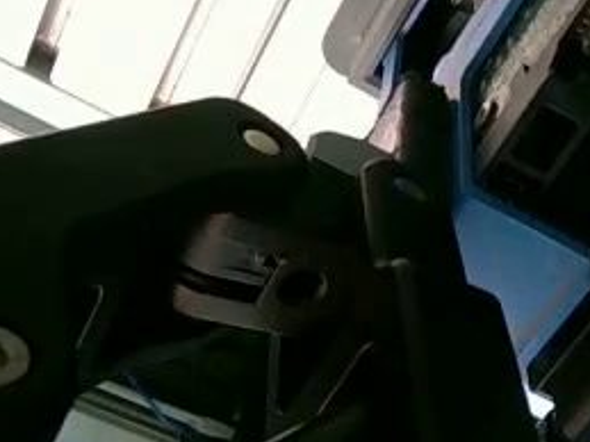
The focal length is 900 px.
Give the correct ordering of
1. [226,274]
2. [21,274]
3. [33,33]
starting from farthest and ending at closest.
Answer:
[33,33] → [226,274] → [21,274]

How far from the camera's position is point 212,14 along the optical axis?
11.19 inches

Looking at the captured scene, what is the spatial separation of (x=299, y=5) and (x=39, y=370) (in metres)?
0.220

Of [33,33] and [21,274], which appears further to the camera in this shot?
[33,33]

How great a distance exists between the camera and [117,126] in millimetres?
103

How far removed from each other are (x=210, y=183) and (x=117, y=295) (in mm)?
15

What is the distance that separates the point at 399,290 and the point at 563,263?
0.133 feet

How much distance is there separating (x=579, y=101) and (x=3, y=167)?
6.9 centimetres

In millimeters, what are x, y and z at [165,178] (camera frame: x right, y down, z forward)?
(-13, -4, 98)

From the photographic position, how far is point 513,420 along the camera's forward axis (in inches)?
3.13

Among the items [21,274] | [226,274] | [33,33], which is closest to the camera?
[21,274]

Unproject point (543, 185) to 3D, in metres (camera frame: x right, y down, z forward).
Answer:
(0.034, -0.005, 0.121)

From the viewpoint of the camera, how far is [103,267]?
94 millimetres

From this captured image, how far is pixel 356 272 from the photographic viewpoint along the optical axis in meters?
0.107

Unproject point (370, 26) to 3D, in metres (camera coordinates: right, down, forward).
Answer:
(0.022, -0.057, 0.263)

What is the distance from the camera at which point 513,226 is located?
0.393 feet

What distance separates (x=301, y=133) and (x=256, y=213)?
0.195 meters

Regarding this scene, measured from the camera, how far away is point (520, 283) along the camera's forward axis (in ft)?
0.409

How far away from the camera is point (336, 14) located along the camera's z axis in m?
0.272

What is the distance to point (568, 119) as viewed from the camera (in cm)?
11.6

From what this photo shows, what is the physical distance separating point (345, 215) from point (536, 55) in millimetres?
36
